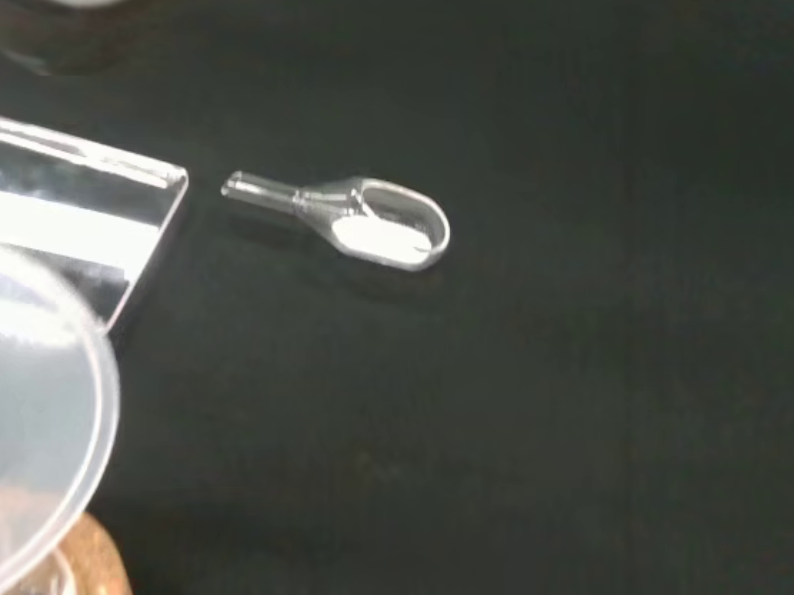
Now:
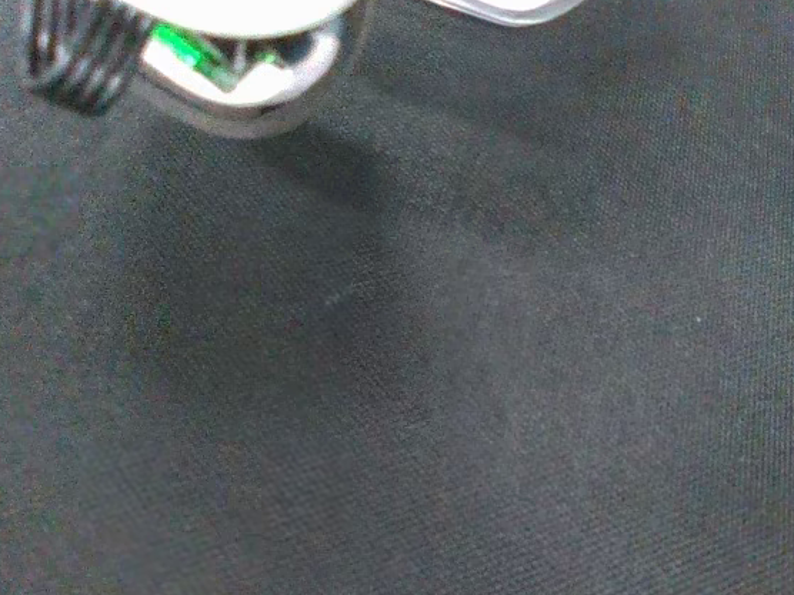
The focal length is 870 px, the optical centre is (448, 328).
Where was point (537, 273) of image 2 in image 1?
[428, 357]
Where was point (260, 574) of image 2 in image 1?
[355, 446]
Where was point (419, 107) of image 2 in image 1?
[386, 304]
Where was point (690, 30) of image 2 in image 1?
[481, 263]
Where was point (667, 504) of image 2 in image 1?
[469, 423]
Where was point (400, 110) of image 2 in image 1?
[380, 306]
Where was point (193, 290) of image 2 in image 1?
[324, 372]
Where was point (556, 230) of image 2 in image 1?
[434, 342]
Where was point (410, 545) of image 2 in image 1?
[394, 438]
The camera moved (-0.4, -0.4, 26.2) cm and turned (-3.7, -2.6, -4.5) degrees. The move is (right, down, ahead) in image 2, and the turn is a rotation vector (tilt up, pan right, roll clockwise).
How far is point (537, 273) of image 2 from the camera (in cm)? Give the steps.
Match in image 1: (428, 357)
Lens distortion: small
Without the rotation = (428, 357) rotated by (3.7, 2.6, 4.5) degrees = (467, 301)
Parallax in x = 467 - 537 = -70 px
Pixels from centre = 467 - 448 = 19 px
Depth = (focal length * move right - pixels from centre * move ahead) / parallax = (870 * (-0.4) - 19 * 26.2) / (-70) = (-348 - 497.8) / (-70) = -845.8 / (-70) = 12.1 cm
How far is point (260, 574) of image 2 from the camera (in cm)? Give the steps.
Match in image 1: (355, 446)
Lens distortion: small
Without the rotation = (355, 446) rotated by (3.7, 2.6, 4.5) degrees = (389, 383)
Parallax in y = 383 - 574 = -191 px
Pixels from centre = 383 - 328 = 55 px
Depth = (focal length * move down - pixels from centre * move ahead) / parallax = (870 * (-0.4) - 55 * 26.2) / (-191) = (-348 - 1441) / (-191) = -1789 / (-191) = 9.4 cm
